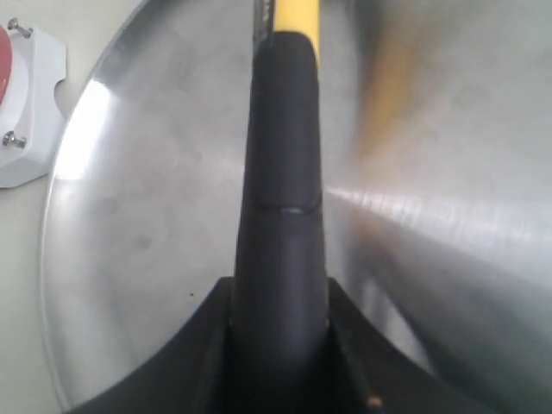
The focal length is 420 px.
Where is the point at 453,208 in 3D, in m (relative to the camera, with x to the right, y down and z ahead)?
(0.059, 0.006, 0.140)

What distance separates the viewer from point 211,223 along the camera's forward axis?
0.582ft

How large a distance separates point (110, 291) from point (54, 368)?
41mm

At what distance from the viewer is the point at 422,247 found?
14.2cm

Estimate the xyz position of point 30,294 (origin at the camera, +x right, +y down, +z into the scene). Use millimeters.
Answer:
(-123, 52, 216)

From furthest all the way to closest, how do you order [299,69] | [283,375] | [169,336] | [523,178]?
[169,336] > [523,178] > [299,69] > [283,375]

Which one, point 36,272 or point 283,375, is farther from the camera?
point 36,272

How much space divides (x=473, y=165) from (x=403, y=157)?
0.074ft

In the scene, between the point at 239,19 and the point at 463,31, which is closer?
the point at 463,31

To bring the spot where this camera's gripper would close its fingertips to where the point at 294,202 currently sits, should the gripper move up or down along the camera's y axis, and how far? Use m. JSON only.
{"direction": "up", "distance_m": 0.029}

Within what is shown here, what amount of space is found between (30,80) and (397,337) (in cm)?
21.3

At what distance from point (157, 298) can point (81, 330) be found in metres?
0.04

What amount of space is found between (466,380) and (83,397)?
0.15 m

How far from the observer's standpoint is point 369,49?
16.5 centimetres

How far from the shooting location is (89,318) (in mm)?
192

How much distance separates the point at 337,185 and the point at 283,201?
0.07 metres

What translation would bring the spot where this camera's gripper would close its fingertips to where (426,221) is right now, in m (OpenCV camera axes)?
(0.051, -0.022, 0.023)

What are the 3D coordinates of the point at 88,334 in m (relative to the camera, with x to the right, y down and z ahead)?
(-0.083, 0.064, 0.191)

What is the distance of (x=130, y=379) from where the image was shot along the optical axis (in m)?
0.07

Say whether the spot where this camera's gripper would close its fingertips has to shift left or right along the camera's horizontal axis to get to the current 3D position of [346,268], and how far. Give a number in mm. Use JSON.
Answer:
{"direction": "right", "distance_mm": 26}

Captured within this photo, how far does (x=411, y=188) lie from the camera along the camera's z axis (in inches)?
5.82

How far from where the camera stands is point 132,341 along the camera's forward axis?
0.590 ft

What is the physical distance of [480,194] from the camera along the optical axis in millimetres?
137

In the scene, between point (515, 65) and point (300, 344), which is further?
point (515, 65)

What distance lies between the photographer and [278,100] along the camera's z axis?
0.340 ft

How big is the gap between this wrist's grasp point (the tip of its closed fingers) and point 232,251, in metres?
0.05

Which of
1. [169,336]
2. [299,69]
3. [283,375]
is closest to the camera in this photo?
[283,375]
